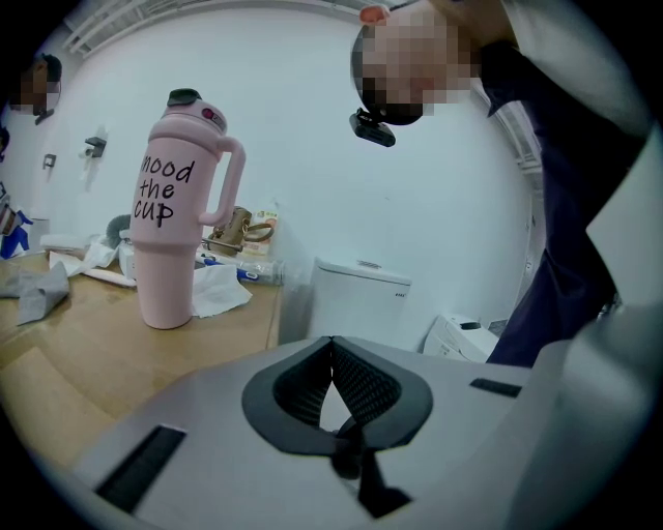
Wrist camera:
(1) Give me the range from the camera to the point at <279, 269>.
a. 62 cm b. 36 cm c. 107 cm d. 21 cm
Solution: b.
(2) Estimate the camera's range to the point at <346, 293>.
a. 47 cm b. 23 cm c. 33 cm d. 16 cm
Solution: a.
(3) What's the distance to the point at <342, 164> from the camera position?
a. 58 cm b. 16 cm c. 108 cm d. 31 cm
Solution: a.
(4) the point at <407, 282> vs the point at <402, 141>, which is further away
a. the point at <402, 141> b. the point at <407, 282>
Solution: a.
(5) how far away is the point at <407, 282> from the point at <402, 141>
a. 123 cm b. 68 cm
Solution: b.
